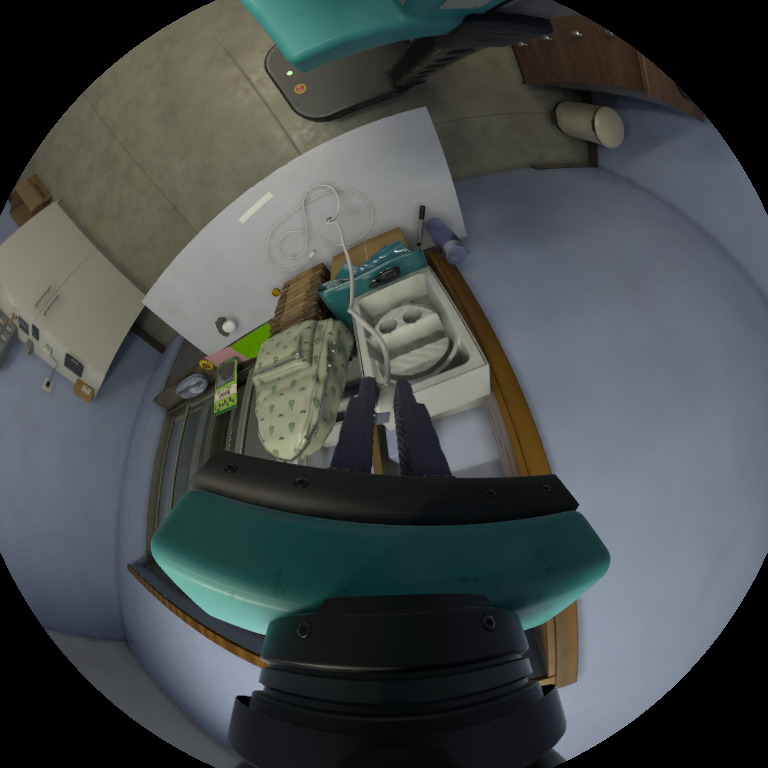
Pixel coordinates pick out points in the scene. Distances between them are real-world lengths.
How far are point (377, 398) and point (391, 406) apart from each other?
0.015 metres

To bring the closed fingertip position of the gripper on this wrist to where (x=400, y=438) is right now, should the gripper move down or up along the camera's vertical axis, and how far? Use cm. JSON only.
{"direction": "down", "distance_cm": 2.4}

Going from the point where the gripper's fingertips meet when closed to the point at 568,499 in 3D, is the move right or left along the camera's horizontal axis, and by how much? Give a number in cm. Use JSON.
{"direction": "right", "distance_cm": 6.4}

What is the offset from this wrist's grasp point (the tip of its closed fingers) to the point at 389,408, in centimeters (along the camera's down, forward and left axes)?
(1.3, -0.3, -0.4)

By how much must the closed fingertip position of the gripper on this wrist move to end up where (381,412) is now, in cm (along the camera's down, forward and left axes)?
(1.6, -0.4, 0.3)

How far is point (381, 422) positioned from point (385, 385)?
0.110 ft

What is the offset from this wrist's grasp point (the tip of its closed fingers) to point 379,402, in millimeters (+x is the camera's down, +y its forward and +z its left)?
(8, -10, 4)

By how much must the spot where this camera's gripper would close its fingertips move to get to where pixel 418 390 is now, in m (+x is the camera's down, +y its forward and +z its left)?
(0.004, 0.196, -0.055)

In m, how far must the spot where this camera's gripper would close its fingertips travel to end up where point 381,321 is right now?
0.358

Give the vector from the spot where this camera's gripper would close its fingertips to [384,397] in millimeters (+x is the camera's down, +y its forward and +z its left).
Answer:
(4, -10, 0)

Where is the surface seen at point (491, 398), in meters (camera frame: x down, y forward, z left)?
(0.030, 0.498, -0.226)

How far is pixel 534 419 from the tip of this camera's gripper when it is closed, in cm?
33.8

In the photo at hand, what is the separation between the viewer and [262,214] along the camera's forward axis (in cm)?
55.9

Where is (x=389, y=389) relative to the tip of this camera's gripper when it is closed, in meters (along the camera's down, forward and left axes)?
(-0.002, -0.011, -0.003)

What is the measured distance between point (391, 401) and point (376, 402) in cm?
1.3

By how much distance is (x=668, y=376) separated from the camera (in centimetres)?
29.0

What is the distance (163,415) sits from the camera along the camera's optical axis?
1293mm

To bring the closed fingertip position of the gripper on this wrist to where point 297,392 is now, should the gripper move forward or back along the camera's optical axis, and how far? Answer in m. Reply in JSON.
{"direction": "forward", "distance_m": 0.284}

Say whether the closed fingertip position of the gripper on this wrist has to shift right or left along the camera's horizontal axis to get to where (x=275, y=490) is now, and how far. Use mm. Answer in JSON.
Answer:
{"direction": "left", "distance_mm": 32}

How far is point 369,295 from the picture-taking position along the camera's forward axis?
579 mm
